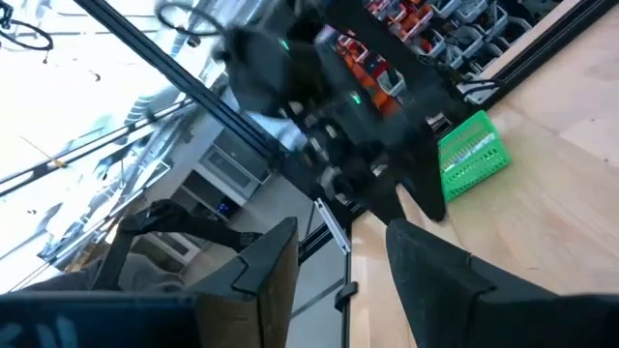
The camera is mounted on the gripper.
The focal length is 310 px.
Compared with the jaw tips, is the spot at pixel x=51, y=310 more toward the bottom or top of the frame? bottom
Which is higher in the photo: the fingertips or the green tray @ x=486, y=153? the green tray @ x=486, y=153
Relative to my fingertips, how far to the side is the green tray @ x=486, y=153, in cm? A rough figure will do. 25cm to the right
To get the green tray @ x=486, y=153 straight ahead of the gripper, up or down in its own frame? down
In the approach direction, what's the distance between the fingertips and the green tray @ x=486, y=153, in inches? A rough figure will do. approx. 14in
